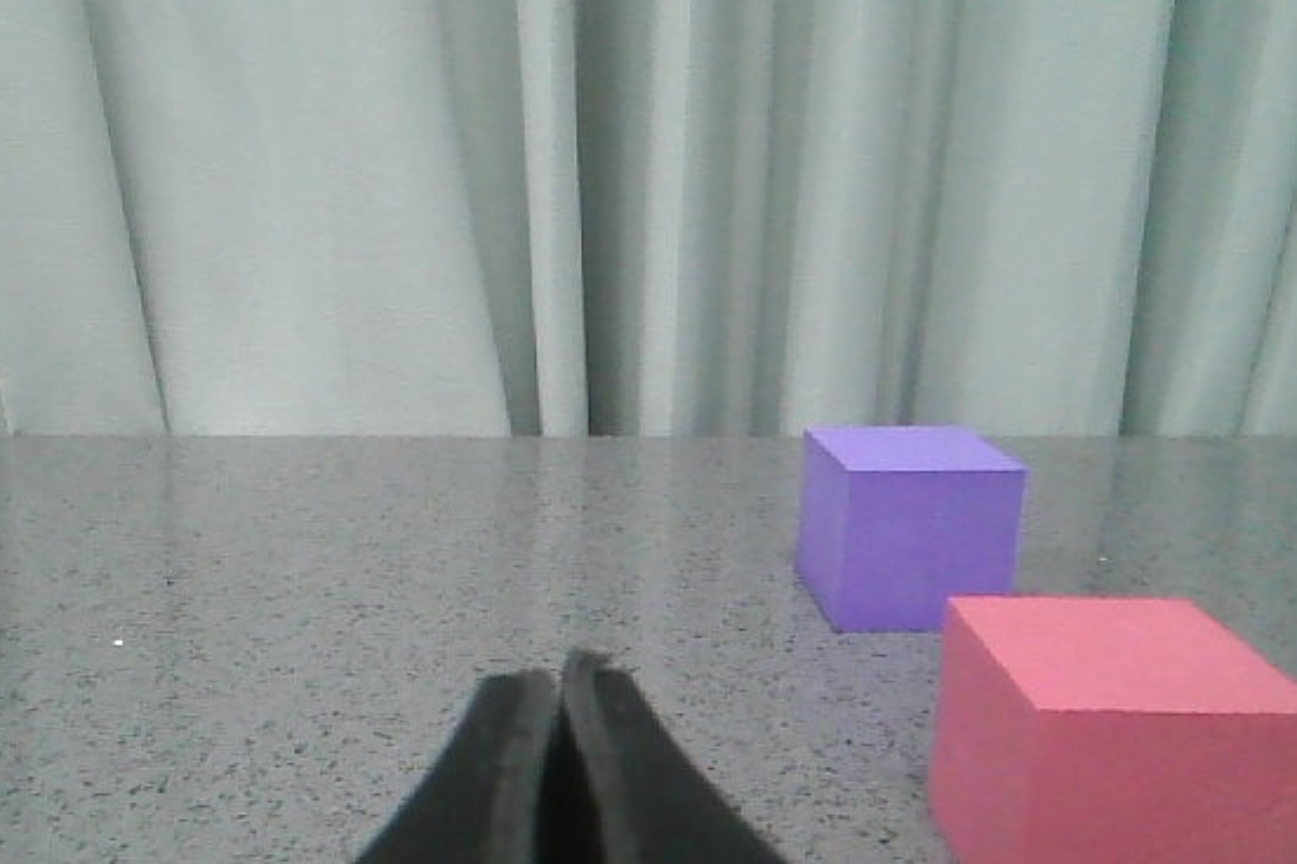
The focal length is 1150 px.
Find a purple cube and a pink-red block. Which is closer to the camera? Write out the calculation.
Purple cube: pixel (909, 507), depth ≈ 39.6 cm
Pink-red block: pixel (1119, 778), depth ≈ 23.9 cm
Comparison: 23.9 < 39.6
Closer to the camera: pink-red block
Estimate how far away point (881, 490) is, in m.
0.395
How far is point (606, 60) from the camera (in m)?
0.642
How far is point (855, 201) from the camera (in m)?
0.644
